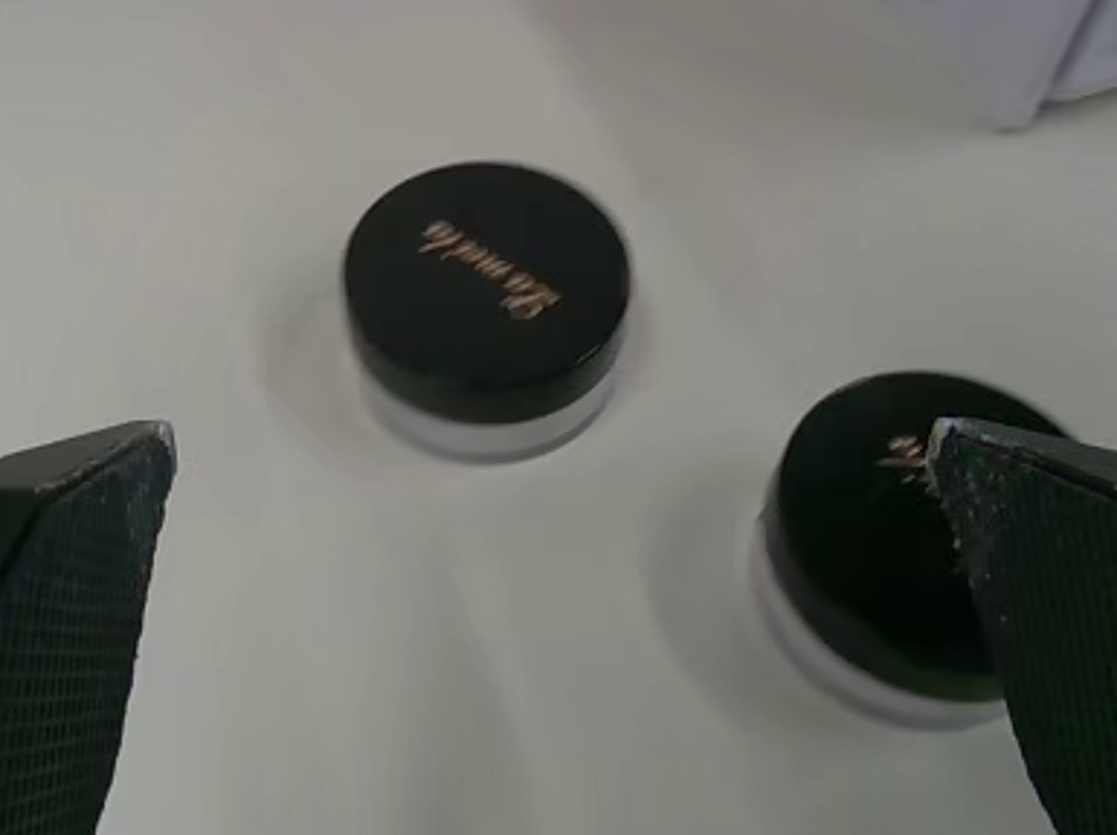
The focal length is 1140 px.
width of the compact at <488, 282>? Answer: 48 millimeters
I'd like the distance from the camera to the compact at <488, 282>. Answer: 202 millimeters
